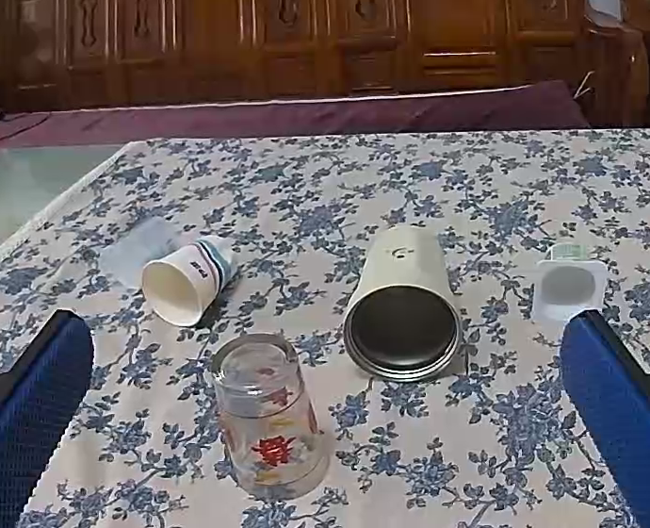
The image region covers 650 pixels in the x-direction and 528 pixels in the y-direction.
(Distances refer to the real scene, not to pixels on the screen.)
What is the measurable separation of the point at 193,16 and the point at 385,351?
145.1cm

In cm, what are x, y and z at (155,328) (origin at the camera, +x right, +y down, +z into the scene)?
(-16.5, 6.7, 55.4)

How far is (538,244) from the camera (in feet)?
1.979

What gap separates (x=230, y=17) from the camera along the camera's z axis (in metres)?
1.568

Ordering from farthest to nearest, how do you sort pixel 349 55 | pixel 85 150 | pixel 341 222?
1. pixel 349 55
2. pixel 85 150
3. pixel 341 222

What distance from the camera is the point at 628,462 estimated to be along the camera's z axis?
88 millimetres

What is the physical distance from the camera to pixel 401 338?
1.568 ft

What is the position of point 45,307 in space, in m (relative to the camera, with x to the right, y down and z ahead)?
(-0.308, 0.059, 0.593)

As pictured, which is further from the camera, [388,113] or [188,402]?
[388,113]

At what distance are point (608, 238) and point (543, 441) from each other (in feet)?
0.993

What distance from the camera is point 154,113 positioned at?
5.299 ft

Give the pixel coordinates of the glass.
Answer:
[270,416]

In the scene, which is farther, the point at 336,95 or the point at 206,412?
the point at 336,95

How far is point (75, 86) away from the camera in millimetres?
1768

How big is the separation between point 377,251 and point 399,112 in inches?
36.24

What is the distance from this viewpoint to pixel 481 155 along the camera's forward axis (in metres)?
0.818

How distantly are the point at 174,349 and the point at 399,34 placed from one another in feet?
3.979

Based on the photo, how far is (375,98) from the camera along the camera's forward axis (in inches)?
57.42
